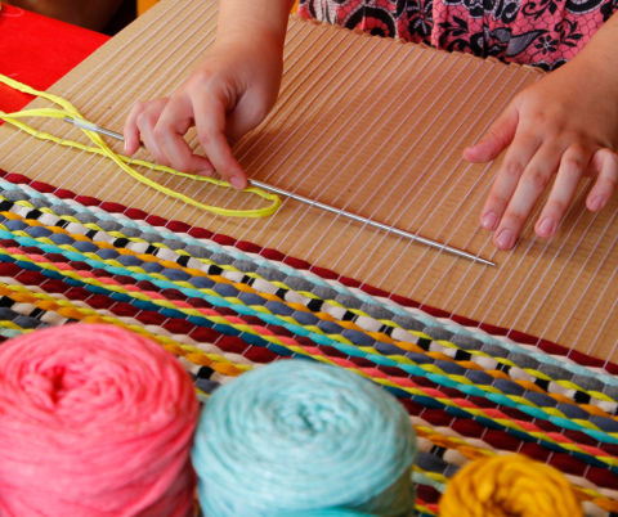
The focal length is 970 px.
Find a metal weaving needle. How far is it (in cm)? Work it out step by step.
Position in the image: (312, 202)
Edges: (65, 117), (493, 264)
Apparent size = sqrt((493 - 65)**2 + (264 - 117)**2) = 453 px
Real size ~ 28.0 cm
Distance from the camera = focal length * real size / apparent size = 970 * 28.0 / 453 = 60.0 cm
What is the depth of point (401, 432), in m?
0.393
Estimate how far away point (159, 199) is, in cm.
60.4
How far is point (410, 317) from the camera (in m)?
0.536
